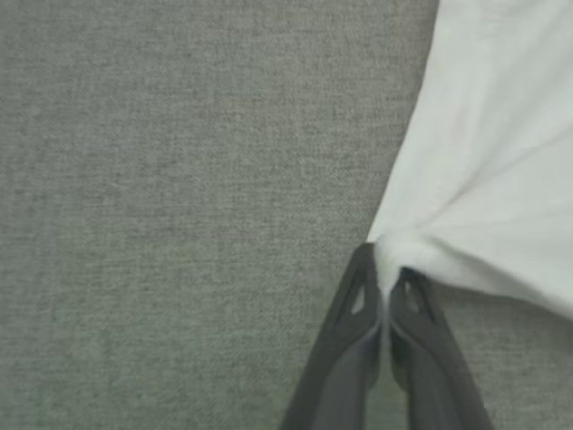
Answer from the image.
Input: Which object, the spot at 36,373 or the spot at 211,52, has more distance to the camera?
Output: spot at 211,52
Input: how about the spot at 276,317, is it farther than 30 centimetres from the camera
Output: no
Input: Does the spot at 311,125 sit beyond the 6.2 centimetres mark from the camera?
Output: yes
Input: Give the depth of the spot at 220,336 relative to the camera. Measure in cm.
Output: 11.4
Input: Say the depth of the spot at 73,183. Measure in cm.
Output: 13.3
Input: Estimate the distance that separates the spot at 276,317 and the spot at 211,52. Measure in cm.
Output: 8.4
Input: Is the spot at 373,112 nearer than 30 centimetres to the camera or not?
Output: yes
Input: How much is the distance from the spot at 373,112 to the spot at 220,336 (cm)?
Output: 7.5
